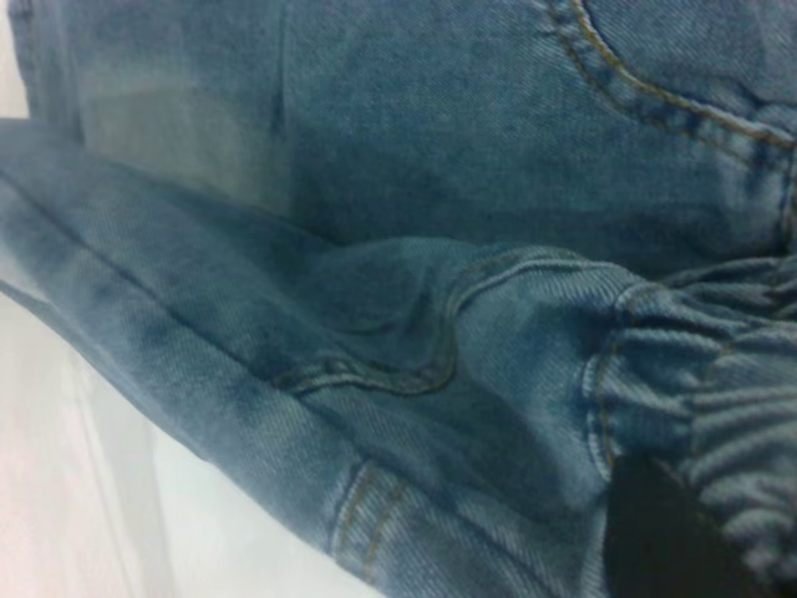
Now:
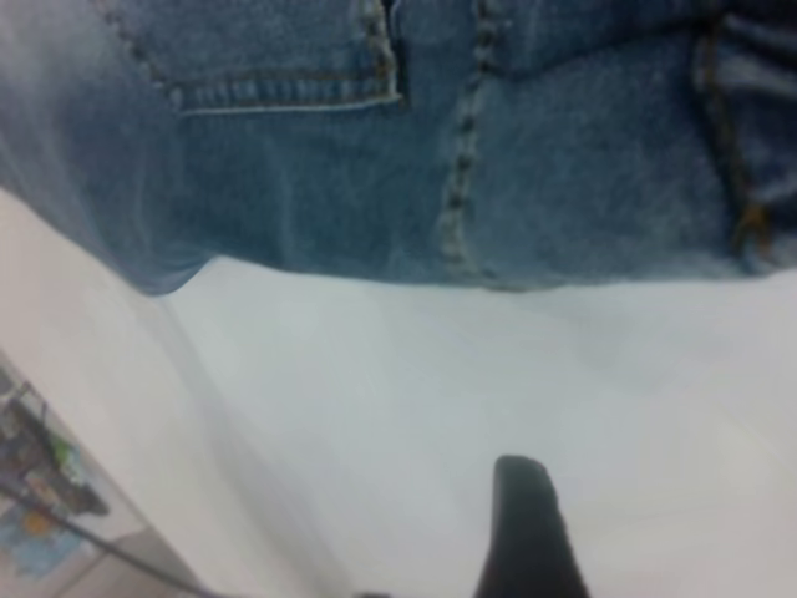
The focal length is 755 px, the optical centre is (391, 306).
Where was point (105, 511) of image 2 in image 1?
out of view
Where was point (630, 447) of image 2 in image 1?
out of view
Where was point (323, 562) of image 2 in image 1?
out of view
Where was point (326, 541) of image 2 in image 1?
out of view
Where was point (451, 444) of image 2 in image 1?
out of view
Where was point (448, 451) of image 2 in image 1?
out of view
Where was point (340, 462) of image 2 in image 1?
out of view
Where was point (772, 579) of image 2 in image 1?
out of view
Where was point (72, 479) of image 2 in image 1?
out of view
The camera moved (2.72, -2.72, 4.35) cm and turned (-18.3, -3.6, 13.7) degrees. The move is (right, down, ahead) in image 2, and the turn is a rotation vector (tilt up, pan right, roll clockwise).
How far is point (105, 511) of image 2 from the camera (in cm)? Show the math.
Match in image 1: out of view, so can't triangulate
Depth by eye: about 193.0 cm
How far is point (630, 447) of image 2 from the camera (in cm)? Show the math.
Match in image 1: out of view, so can't triangulate
Depth by eye: about 23.3 cm
